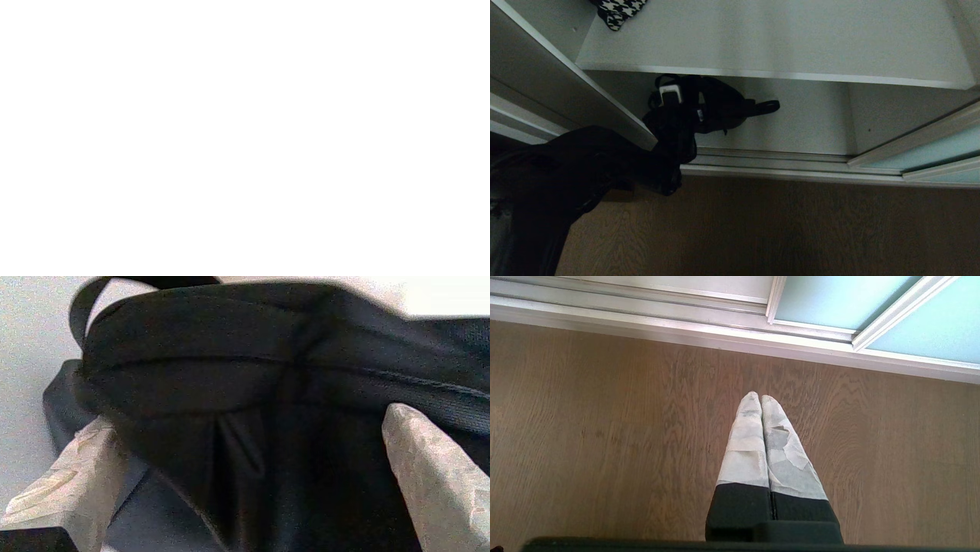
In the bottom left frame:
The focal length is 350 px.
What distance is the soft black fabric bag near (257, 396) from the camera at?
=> The soft black fabric bag near (257, 396) lies at roughly 4.0 inches from the camera.
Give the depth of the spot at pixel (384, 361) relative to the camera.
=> The picture puts the spot at pixel (384, 361) at a depth of 4.2 inches.
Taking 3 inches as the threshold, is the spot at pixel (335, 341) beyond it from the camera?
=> Yes.
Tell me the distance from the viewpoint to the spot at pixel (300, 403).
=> The distance between the lens and the spot at pixel (300, 403) is 4.1 inches.
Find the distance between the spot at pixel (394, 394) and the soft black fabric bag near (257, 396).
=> From the spot at pixel (394, 394) to the soft black fabric bag near (257, 396) it is 1.6 inches.
